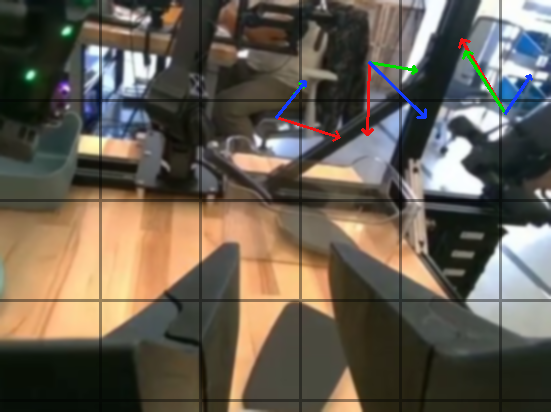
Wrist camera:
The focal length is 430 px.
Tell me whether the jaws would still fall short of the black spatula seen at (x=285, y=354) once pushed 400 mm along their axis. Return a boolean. false
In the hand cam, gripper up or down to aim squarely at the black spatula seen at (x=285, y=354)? down
